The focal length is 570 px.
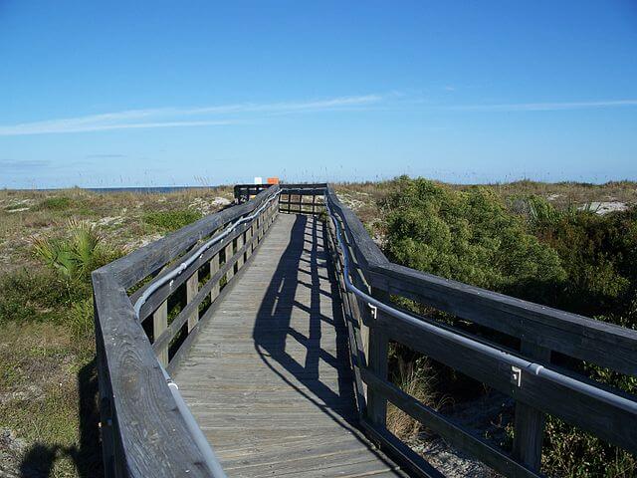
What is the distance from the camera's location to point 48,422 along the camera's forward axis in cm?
567

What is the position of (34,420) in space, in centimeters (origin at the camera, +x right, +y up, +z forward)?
(-282, -180, 566)

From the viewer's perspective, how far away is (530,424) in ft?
8.32

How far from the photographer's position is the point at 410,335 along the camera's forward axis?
350cm

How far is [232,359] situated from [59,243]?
239 inches

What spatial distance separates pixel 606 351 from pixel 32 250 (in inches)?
554

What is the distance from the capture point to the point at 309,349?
595 centimetres

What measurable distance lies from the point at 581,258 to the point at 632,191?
2001 centimetres

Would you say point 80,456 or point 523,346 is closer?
point 523,346

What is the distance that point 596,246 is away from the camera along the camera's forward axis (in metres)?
14.1

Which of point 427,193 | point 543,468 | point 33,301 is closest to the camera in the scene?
point 543,468

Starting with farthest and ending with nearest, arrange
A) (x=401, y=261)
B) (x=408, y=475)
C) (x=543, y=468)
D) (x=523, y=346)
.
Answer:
(x=401, y=261) → (x=543, y=468) → (x=408, y=475) → (x=523, y=346)

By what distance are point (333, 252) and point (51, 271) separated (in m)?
5.26

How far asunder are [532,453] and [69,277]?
8.44 m

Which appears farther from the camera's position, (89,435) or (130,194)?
(130,194)

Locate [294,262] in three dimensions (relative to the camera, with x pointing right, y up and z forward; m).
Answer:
(-0.49, -0.47, 11.43)

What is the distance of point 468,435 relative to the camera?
2.97m

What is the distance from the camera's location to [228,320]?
23.2 ft

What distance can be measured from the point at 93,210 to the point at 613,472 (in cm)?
2311

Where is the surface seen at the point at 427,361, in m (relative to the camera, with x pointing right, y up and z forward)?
(1.43, -1.61, 7.47)

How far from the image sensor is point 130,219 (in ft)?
67.3

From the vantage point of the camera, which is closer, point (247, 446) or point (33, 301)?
point (247, 446)

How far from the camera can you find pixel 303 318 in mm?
7246
